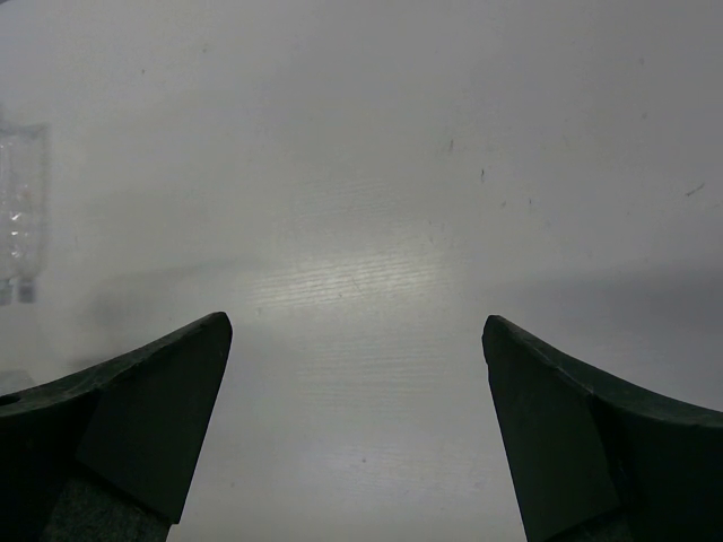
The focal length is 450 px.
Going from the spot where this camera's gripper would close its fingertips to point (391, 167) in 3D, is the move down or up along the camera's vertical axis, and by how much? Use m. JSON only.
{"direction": "up", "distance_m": 0.105}

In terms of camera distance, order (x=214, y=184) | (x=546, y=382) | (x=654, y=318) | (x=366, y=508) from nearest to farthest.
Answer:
1. (x=546, y=382)
2. (x=654, y=318)
3. (x=366, y=508)
4. (x=214, y=184)

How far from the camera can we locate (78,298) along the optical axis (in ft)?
1.642

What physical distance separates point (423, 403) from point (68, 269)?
1.409 feet

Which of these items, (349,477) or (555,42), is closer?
(555,42)

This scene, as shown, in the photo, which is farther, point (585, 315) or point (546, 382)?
point (585, 315)

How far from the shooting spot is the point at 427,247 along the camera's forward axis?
14.58 inches

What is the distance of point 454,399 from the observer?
364 mm

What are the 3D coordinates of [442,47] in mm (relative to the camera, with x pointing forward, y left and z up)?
(363, -58, 181)

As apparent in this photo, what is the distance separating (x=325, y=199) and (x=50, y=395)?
1.085 feet

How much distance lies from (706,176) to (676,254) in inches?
2.25

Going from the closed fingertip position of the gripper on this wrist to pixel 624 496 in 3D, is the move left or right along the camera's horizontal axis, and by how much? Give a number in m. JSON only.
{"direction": "right", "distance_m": 0.043}

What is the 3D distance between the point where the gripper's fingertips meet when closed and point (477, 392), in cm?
24.3

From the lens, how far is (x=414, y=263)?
1.227ft

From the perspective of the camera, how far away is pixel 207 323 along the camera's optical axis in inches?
5.31

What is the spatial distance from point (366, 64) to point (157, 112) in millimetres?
232

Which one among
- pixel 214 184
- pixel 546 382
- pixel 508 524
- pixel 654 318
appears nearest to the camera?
pixel 546 382

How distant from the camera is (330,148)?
15.62 inches

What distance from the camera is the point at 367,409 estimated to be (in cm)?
38.9

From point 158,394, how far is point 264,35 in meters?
0.402

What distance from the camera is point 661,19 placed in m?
0.313

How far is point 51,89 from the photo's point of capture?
0.509 meters

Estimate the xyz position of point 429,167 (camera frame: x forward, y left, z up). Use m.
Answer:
(0.369, -0.048, 0.083)

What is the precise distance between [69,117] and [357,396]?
45.2 cm

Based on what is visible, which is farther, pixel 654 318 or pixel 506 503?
pixel 506 503

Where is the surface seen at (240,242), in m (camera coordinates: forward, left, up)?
(0.429, 0.127, 0.025)

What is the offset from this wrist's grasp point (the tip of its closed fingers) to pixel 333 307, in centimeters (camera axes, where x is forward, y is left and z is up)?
(24.9, 2.8, -1.7)
